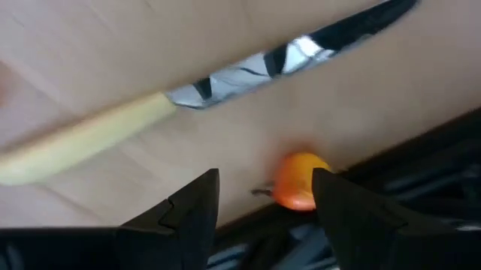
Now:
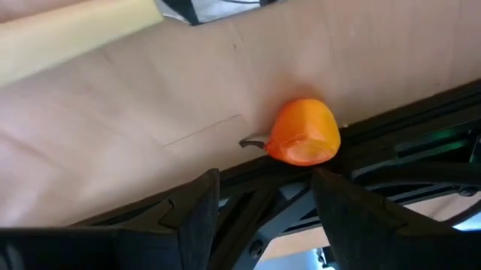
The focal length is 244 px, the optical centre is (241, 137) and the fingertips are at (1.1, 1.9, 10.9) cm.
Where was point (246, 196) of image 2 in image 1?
[262, 242]
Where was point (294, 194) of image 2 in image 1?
[304, 233]
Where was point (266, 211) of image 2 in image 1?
[281, 251]
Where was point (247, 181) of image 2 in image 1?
[260, 225]
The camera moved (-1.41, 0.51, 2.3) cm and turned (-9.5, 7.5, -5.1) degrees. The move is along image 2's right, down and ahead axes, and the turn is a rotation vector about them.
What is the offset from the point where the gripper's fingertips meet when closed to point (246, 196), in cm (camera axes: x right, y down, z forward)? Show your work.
Match in image 1: (262, 242)
Lens distortion: small
Corrected for the turn = (262, 242) rotated by (9.5, -7.5, 5.1) degrees = (223, 197)
Disparity in x = 223 − 246 = -23 px
Pixels from centre = 223 − 241 = -18 px
Depth = (focal length × move right − pixels from centre × move ahead) / disparity = (244 × (-1.41) − (-18) × 2.3) / (-23) = (-344.04 − (-41.4)) / (-23) = -302.64 / (-23) = 13.2 cm
Right of the camera = (x − centre x) × depth / focal length = (246 − 241) × 13.2 / 244 = 0.3 cm
Down from the camera = (y − centre y) × depth / focal length = (196 − 137) × 13.2 / 244 = 3.2 cm
From the fingertips = (right, down, depth) − fingertips = (0.3, 3.2, 13.2) − (1.1, 1.9, 10.9) = (-0.8, 1.3, 2.3) cm
Is that point where the fingertips would close? no
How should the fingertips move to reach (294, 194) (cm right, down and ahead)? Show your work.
Match in image 1: (304, 233)
Lens distortion: small
Corrected for the turn = (304, 233) rotated by (9.5, -7.5, 5.1) degrees = (262, 191)
Disparity in x = 262 − 294 = -32 px
Pixels from centre = 262 − 241 = 21 px
Depth = (focal length × move right − pixels from centre × move ahead) / disparity = (244 × (-1.41) − 21 × 2.3) / (-32) = (-344.04 − 48.3) / (-32) = -392.34 / (-32) = 12.3 cm
Right of the camera = (x − centre x) × depth / focal length = (294 − 241) × 12.3 / 244 = 2.7 cm
Down from the camera = (y − centre y) × depth / focal length = (194 − 137) × 12.3 / 244 = 2.9 cm
From the fingertips = (right, down, depth) − fingertips = (2.7, 2.9, 12.3) − (1.1, 1.9, 10.9) = (1.6, 1.0, 1.4) cm
Is that point where the fingertips would close? maybe
